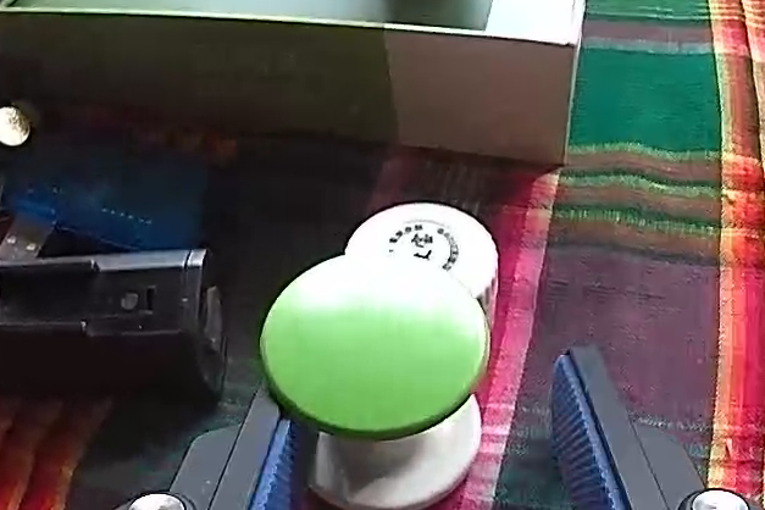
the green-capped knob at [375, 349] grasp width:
34 mm
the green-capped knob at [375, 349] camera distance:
108 mm
